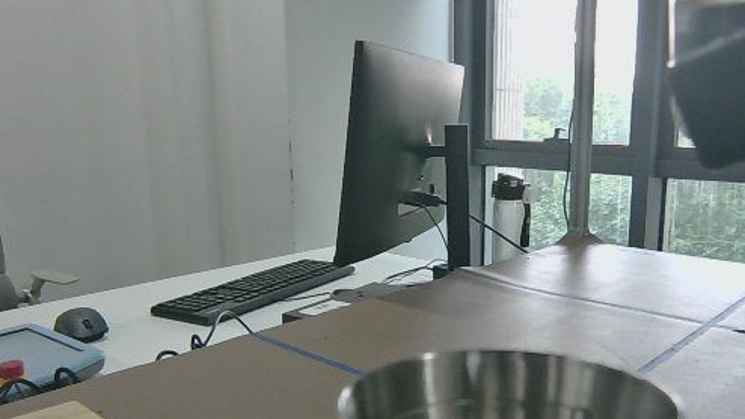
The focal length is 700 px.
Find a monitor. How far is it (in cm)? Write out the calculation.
Pixel: (404, 95)
Endpoints: (391, 248), (410, 53)
Span in pixels = sqrt((410 - 391)^2 + (248 - 53)^2) = 196 px
Real span ≈ 31.3 cm
Depth = focal length * real span / span in pixels = 700 * 31.3 / 196 = 111.8 cm
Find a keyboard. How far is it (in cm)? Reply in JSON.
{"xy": [260, 288], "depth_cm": 134.7}
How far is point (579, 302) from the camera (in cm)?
97.3
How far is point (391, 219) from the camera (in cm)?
114.5
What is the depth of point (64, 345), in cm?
98.9
